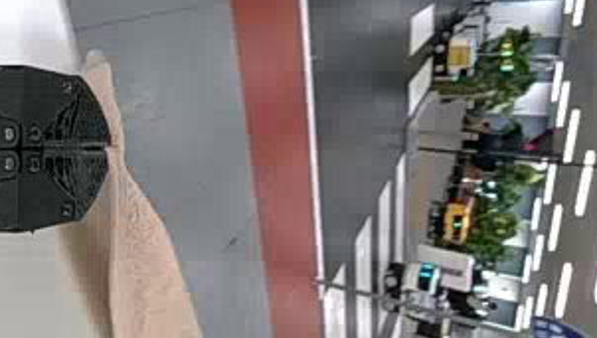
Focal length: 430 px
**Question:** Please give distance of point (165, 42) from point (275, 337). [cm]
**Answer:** 220cm

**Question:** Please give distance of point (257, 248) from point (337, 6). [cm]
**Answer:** 202cm

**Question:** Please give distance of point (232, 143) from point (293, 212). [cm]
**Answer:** 101cm

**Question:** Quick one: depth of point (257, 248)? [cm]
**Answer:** 265cm

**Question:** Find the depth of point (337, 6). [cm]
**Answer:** 342cm

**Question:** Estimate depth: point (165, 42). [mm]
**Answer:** 1669mm

